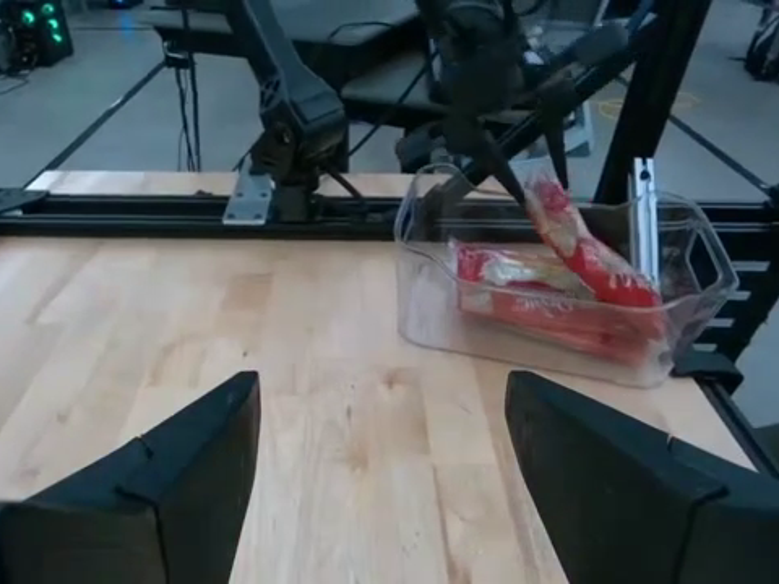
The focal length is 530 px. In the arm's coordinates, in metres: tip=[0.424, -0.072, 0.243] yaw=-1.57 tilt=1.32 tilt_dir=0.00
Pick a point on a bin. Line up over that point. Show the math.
Bin: at (427, 309)
Going straight down, the gripper lands: below the picture
Offset right in the picture ~ 0.072 m
Offset up in the picture ~ 0.288 m
Picture right, in the arm's axes = (cos(yaw), sin(yaw)) = (cos(-1.57), sin(-1.57)) = (0.001, -1.000)
Picture up, in the arm's axes = (-sin(yaw), cos(yaw)) = (1.000, 0.001)
Move = offset right * picture right + offset up * picture up = 0.072 * (0.001, -1.000) + 0.288 * (1.000, 0.001) = (0.288, -0.072) m
New position = tip + move = (0.424, -0.072) + (0.288, -0.072) = (0.712, -0.144) m
Distance to move = sqrt(0.288**2 + (-0.072)**2) = 0.297 m
Lined up before moving (within 0.02 m)? 0.297 >= 0.02, so no
